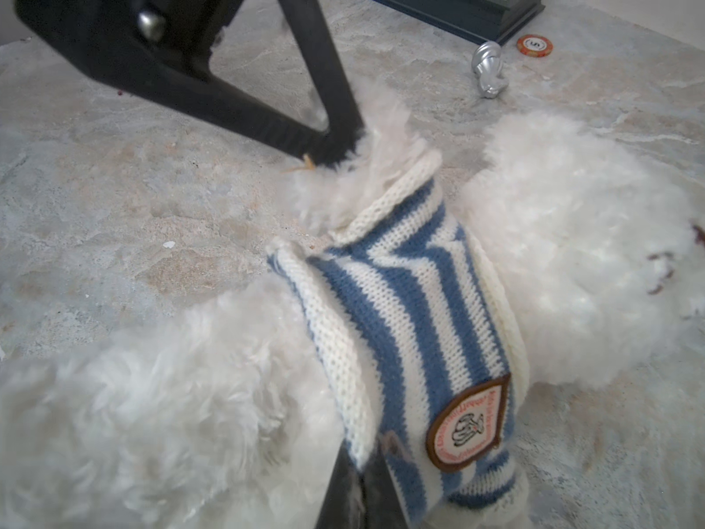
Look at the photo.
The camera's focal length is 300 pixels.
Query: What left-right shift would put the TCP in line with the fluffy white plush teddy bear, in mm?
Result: 51 left
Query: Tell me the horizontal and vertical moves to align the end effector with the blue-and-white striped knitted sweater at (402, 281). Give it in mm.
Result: 17 right, 44 up
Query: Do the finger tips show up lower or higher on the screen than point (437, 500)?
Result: higher
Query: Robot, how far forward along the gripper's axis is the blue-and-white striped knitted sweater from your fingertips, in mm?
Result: 26
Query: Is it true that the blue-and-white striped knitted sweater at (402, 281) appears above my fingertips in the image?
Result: yes
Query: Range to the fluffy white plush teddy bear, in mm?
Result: 90
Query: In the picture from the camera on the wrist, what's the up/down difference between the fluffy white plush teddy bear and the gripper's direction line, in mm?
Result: 12 up
